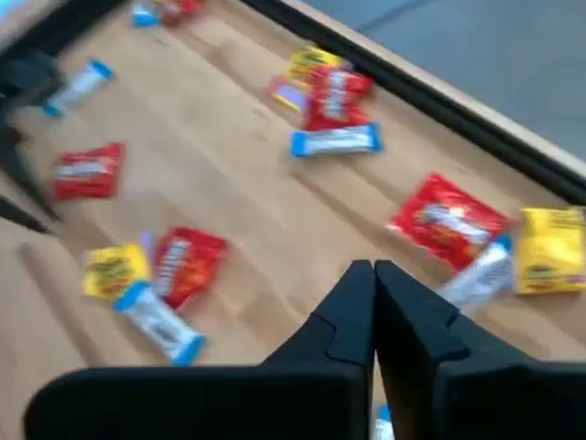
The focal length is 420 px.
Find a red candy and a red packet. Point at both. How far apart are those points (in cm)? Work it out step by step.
Red candy: pixel (86, 174), depth ≈ 47.5 cm
Red packet: pixel (449, 223), depth ≈ 37.8 cm
Offset in the image plane ≈ 38.6 cm
Depth offset = 47.5 - 37.8 = 9.7 cm
Straight-line distance = √(offset in the image plane² + depth offset²) = √(38.6² + 9.7²) = 39.8 cm
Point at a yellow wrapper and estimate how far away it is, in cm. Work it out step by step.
Position in the image: (551, 263)
Edges: (549, 209), (553, 291)
Apparent size = √((553 - 549)² + (291 - 209)²) = 82 px
True size ≈ 6.8 cm
Distance = focal length · true size / apparent size = 420 · 6.8 / 82 = 34.8 cm
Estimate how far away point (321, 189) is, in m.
0.428
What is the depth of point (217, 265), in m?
0.414
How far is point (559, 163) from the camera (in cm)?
37.8
